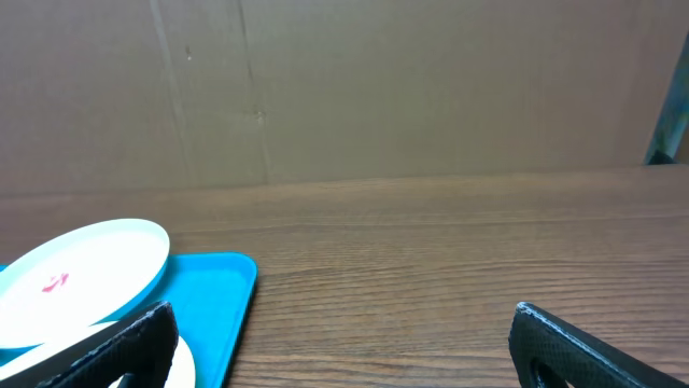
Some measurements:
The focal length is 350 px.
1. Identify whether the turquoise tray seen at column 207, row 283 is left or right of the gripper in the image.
The answer is left.
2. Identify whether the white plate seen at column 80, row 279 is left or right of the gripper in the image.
The answer is left.
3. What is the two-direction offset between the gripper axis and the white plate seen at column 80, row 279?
Move the gripper 0.31 m left and 0.19 m down.
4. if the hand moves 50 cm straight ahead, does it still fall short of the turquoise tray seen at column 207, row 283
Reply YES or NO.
NO.
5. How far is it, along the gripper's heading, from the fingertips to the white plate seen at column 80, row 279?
Around 0.25 m to go.
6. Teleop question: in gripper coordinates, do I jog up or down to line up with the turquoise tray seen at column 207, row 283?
You'd move down.
